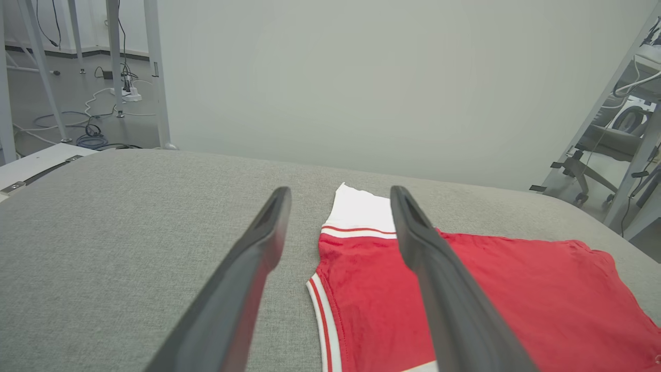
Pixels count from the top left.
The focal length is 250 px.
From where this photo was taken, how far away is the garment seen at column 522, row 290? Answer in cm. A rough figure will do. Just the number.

30

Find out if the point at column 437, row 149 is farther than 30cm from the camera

yes

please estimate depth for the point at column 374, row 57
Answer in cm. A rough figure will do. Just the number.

60

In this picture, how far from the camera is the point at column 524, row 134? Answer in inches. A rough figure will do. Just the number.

29

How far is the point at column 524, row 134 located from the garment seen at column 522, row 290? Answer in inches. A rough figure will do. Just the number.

24

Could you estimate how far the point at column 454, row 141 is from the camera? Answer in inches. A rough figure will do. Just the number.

29

